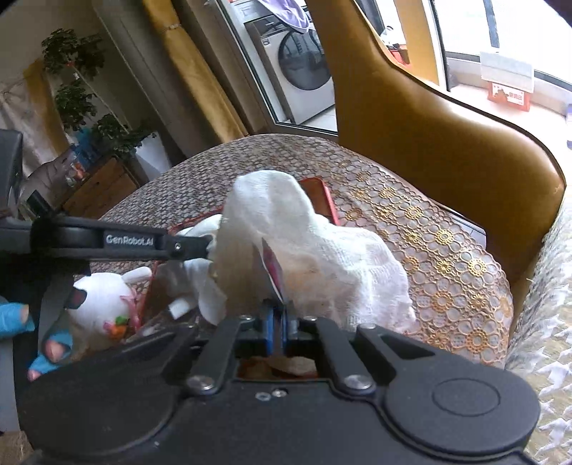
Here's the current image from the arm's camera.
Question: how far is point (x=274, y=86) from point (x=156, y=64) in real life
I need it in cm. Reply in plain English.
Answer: I get 74.4 cm.

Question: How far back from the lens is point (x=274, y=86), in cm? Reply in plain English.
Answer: About 143.2 cm from the camera.

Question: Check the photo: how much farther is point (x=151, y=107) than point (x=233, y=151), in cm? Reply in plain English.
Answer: Roughly 94.9 cm farther from the camera.

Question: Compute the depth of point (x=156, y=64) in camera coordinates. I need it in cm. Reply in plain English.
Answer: Approximately 116.5 cm.

